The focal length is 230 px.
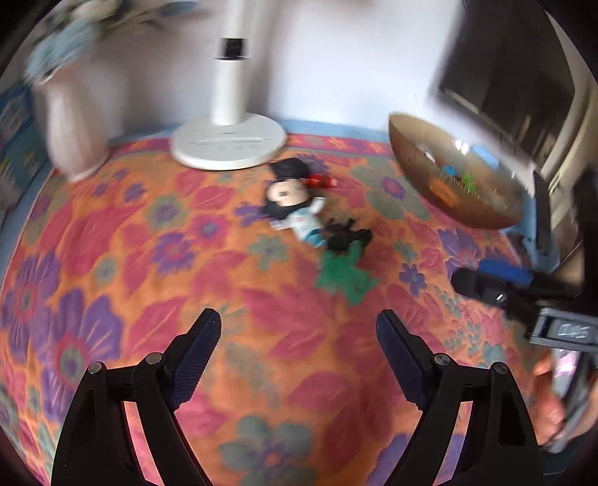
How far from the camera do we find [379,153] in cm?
33.5

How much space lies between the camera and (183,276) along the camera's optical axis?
156 millimetres

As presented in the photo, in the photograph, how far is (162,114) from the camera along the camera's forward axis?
0.977 ft

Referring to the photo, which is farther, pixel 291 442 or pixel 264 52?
pixel 264 52

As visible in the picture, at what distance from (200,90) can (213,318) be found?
1.207 ft

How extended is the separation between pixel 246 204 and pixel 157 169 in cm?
12.5

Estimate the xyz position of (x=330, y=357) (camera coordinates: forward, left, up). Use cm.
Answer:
(14.1, -2.3, -7.2)

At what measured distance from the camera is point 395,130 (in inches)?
9.60

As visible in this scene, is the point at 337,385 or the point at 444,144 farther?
the point at 444,144

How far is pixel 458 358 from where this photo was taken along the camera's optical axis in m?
0.149

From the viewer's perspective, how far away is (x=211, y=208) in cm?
20.2

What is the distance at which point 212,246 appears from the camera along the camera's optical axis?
0.178 metres

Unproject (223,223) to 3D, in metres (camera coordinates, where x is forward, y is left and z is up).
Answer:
(0.193, 0.063, 0.023)

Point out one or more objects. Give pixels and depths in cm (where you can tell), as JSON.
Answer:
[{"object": "flat green toy", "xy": [344, 279], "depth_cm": 18.2}, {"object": "black toy", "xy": [348, 237], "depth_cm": 19.0}, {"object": "white fan stand", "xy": [227, 144], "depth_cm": 24.9}, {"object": "red toy", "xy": [321, 181], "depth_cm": 23.4}, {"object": "white vase", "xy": [70, 131]}, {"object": "round woven basket", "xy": [411, 150], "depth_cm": 22.8}]

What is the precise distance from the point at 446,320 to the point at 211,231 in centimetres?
22.6

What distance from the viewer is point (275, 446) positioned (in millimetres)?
99

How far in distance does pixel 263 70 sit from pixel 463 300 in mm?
430

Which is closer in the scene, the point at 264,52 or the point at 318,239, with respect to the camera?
the point at 318,239
